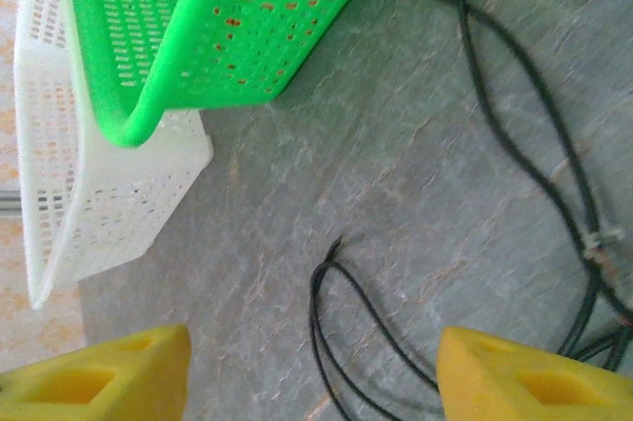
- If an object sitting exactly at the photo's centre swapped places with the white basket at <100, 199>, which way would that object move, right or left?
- Left
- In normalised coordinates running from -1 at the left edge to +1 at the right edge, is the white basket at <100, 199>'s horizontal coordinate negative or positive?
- Negative
